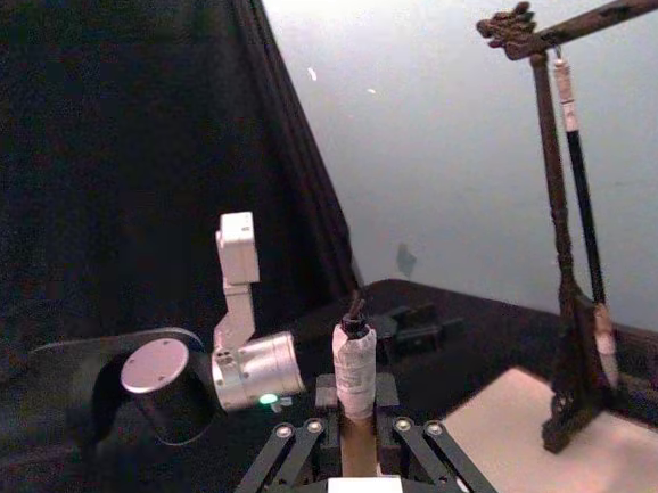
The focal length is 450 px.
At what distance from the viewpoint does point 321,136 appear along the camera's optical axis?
0.983 metres

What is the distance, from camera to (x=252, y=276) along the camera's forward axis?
0.327 metres

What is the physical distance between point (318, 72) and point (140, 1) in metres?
0.366

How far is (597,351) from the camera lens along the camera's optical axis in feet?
1.204

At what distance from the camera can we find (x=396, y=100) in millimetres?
730

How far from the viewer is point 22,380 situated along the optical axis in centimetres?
39.3

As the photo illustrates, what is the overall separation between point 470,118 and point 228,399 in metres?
0.477

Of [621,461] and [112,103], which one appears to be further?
[112,103]

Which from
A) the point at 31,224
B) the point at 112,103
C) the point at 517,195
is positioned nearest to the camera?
the point at 517,195

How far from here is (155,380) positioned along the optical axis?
1.207ft

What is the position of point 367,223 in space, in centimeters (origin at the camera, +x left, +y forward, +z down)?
(-8.2, 96.2, -4.9)

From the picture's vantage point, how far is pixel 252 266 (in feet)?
1.056

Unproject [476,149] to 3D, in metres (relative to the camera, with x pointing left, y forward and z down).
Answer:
(-0.208, 0.628, -0.137)

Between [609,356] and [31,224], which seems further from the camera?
[31,224]

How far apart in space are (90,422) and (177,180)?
1.963ft

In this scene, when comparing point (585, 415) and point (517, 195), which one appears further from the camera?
point (517, 195)

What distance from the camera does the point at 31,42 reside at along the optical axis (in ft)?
2.540

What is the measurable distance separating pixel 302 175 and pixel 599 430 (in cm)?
75.5

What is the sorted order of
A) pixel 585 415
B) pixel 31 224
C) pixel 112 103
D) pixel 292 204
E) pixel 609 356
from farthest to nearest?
1. pixel 292 204
2. pixel 112 103
3. pixel 31 224
4. pixel 585 415
5. pixel 609 356

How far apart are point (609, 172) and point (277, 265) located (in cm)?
68.8

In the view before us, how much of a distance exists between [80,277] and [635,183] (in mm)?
852

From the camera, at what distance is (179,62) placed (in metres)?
0.899

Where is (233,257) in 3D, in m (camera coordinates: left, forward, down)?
(0.067, 0.317, 0.008)
